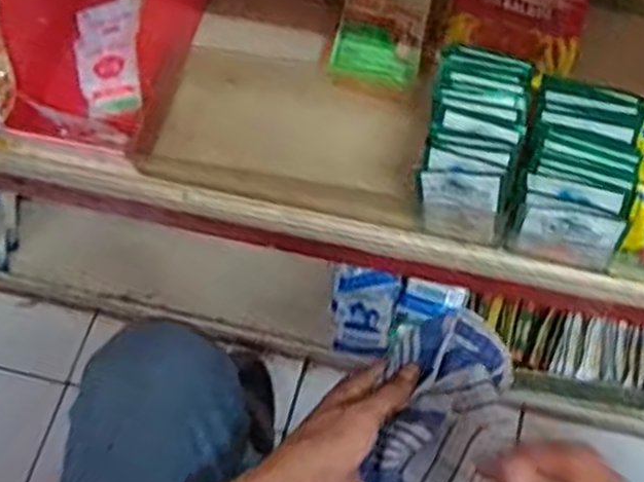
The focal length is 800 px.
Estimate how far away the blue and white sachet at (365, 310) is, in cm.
99.6
